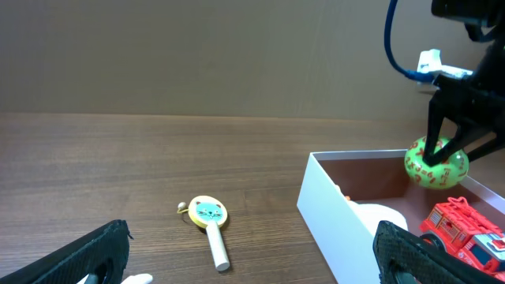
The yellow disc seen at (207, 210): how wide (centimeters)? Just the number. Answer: 4.9
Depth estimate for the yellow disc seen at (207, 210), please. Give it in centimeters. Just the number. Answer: 32.4
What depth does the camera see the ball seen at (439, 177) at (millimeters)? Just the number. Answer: 312
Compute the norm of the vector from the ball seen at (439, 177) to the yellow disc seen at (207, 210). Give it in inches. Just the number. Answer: 11.4
